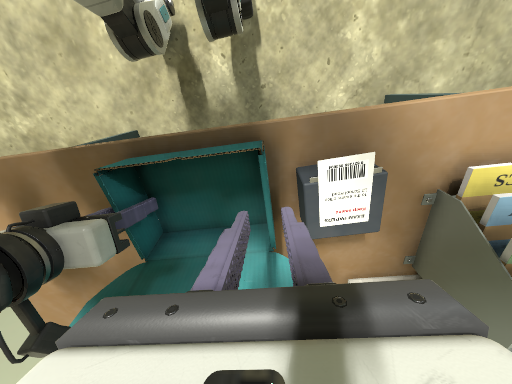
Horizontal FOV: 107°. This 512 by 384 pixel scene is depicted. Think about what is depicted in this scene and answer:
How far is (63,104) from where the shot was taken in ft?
3.406

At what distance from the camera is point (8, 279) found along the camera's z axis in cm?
15.6

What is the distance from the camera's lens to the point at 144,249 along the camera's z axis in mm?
354

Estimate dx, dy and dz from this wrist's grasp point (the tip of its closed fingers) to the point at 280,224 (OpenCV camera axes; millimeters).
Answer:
(42, 40, 198)

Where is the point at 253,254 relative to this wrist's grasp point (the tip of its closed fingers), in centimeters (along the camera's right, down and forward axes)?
(-1.5, 8.1, 12.8)

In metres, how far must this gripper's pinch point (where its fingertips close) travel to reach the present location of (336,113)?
0.218

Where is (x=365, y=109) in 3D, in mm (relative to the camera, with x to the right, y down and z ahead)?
(173, -130, 298)

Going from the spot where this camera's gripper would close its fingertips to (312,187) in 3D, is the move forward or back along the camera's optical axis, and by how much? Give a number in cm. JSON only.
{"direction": "forward", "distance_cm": 7.4}

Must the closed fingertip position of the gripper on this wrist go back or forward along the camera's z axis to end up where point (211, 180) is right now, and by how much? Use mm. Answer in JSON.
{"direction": "forward", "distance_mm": 153}

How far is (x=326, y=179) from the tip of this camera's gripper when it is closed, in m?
0.123

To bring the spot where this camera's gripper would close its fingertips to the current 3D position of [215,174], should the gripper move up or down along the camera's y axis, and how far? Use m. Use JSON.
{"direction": "up", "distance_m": 0.063}

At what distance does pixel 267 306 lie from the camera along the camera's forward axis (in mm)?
64

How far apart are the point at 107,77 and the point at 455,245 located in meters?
1.459

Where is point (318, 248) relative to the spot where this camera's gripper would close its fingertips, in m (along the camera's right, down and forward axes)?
(0.132, 0.099, 0.225)

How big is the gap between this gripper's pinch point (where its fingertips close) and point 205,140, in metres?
0.197

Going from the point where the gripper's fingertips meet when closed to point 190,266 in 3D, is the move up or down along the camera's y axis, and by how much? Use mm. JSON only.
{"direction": "down", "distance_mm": 101}

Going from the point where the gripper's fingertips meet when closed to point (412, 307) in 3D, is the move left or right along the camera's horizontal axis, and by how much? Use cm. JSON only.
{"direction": "right", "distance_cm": 3.7}

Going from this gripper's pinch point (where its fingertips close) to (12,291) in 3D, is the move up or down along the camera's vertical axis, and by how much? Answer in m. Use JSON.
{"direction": "down", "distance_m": 0.055}

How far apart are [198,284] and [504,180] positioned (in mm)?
479

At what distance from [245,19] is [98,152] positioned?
819 millimetres
